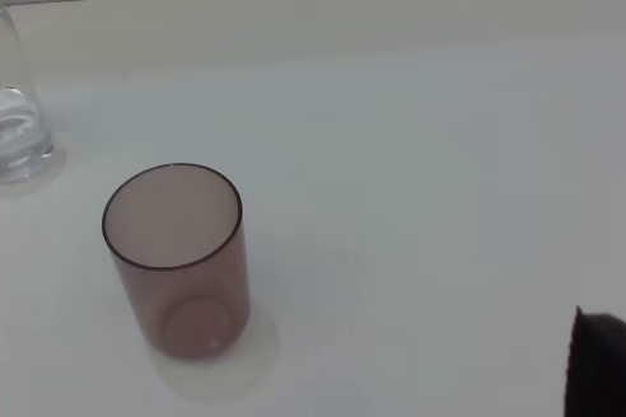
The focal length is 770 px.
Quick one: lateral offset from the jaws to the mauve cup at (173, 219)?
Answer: left: 40mm
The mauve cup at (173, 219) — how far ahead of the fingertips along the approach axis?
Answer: about 280mm
